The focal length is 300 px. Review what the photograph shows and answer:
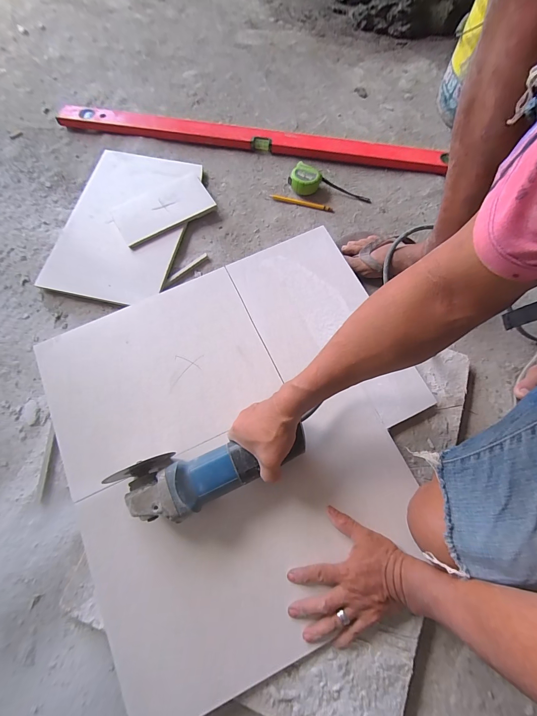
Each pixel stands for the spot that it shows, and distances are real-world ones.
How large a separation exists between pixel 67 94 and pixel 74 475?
91.6 centimetres

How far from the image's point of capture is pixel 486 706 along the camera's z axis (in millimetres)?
410

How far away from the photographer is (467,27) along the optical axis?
60.4 centimetres

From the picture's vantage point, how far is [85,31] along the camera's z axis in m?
0.792

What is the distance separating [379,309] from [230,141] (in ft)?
2.034

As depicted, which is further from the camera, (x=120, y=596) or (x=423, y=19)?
(x=423, y=19)

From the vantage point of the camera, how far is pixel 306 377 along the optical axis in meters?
0.363

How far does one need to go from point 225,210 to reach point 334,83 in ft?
1.563

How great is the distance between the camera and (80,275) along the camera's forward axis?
590mm

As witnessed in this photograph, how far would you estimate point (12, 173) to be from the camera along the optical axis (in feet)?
2.209

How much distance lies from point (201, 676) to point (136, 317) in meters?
0.538

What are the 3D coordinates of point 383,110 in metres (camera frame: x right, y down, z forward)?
(0.285, -0.613, 0.738)

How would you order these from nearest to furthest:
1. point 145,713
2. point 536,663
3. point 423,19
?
point 536,663
point 145,713
point 423,19

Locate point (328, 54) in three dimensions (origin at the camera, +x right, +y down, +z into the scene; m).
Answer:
(0.161, -0.814, 0.799)

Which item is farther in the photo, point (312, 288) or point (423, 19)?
point (423, 19)

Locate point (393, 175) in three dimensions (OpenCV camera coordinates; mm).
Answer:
(286, -416, 681)

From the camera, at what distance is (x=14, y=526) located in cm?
47.3

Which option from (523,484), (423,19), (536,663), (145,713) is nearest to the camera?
(536,663)

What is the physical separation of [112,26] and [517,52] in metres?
1.058

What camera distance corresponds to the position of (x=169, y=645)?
1.324 feet

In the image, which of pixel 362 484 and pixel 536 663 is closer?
pixel 536 663

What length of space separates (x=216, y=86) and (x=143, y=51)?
0.238 m

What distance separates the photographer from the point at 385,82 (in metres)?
0.763
